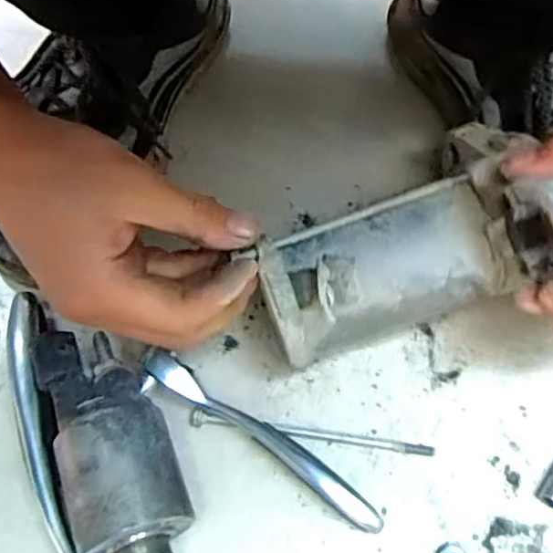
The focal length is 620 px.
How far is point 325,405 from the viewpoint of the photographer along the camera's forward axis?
335 mm

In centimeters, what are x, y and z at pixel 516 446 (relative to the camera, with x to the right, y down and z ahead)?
(12.5, 8.9, 32.1)

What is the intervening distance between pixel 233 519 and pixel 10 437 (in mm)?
126

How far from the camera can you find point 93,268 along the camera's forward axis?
254 millimetres

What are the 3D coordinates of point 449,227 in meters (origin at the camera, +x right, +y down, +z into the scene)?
(0.081, -0.023, 0.295)

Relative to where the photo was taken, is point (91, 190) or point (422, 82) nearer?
point (91, 190)

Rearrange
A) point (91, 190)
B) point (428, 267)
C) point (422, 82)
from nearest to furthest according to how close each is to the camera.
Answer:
point (91, 190) < point (428, 267) < point (422, 82)

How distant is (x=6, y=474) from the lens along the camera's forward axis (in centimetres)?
31.4

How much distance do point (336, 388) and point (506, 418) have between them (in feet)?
0.301

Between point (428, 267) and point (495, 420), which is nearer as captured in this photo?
point (428, 267)

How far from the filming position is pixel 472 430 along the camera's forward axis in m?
0.327

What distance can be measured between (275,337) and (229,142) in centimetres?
15.7

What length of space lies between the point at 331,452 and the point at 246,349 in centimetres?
7.4

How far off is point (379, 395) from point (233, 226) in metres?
0.130

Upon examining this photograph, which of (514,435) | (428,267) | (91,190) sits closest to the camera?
(91,190)

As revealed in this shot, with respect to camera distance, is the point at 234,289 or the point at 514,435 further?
the point at 514,435

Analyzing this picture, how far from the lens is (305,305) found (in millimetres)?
286

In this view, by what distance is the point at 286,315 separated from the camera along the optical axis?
0.940 feet

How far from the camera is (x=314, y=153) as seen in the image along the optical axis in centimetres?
43.0

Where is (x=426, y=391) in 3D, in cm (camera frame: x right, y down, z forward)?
(8.2, 6.3, 33.9)

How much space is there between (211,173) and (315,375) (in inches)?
6.39

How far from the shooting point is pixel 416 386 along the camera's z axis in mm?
341

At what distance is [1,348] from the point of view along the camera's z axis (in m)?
0.351
